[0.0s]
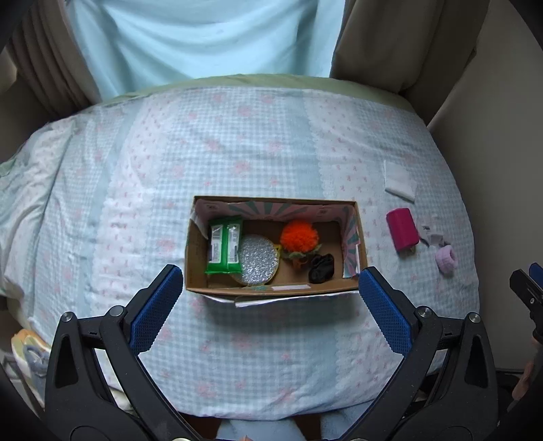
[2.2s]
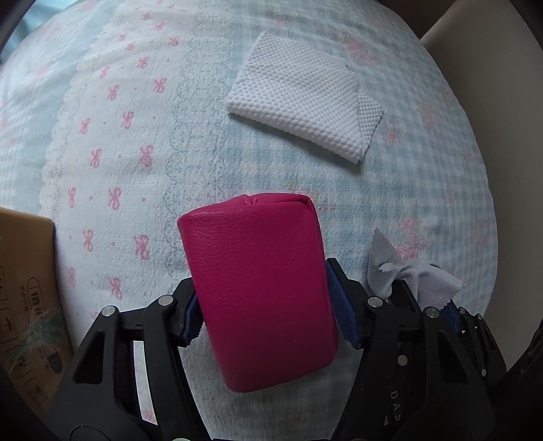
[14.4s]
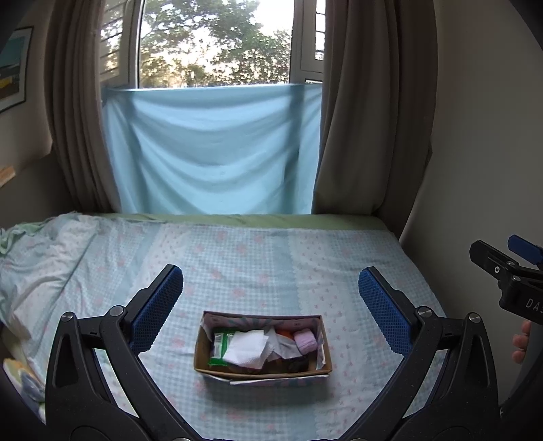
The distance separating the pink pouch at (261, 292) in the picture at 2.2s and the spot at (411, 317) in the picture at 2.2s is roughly 66 mm.
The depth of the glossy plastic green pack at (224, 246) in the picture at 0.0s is 396 mm.
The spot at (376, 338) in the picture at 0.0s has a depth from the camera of 360 mm.
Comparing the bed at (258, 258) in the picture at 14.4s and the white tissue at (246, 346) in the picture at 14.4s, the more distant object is the bed.
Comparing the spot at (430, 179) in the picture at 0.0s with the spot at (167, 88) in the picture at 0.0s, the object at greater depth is the spot at (167, 88) in the picture at 0.0s.
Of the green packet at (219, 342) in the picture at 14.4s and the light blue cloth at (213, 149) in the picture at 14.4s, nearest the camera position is the green packet.
